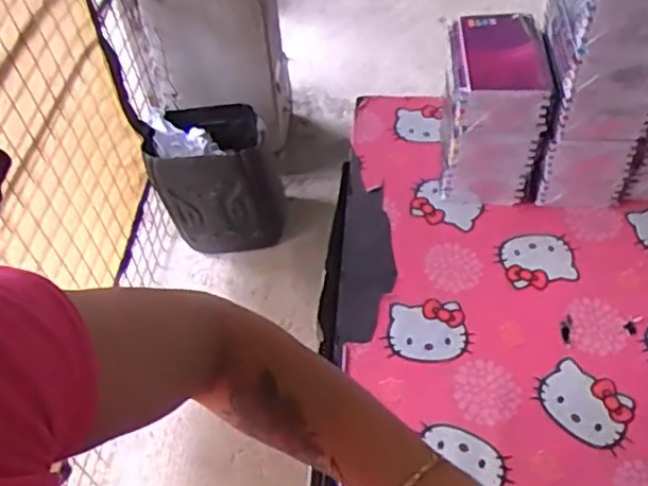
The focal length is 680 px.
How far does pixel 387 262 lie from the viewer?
2.523 ft

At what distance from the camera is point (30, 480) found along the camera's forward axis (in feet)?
0.863

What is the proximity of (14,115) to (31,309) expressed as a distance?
102.2 centimetres

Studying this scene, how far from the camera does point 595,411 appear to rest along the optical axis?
64.9 centimetres

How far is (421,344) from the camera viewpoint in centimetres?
70.3

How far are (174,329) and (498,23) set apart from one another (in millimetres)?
526

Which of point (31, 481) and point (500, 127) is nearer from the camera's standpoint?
point (31, 481)

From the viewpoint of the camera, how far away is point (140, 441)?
1668 millimetres

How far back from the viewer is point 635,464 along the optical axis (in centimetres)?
61.4

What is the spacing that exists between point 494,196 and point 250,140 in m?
1.125

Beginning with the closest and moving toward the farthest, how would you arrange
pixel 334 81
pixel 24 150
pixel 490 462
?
1. pixel 490 462
2. pixel 24 150
3. pixel 334 81

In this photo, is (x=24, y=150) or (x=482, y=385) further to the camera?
(x=24, y=150)

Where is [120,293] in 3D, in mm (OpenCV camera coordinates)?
(-124, 31, 416)

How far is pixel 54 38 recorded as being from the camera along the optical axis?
4.370 feet

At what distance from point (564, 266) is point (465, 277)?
0.367 ft

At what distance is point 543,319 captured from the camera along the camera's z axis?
713 millimetres

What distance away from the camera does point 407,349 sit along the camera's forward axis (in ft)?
2.302

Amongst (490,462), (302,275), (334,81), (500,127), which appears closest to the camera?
(490,462)

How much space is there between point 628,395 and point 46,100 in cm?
112.4

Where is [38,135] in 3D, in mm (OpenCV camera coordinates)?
(-536, -203, 1287)

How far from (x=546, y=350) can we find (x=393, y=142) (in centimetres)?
34.3

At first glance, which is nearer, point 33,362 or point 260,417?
point 33,362

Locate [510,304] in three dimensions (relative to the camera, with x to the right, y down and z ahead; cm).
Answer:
(19.9, 6.5, 72.9)
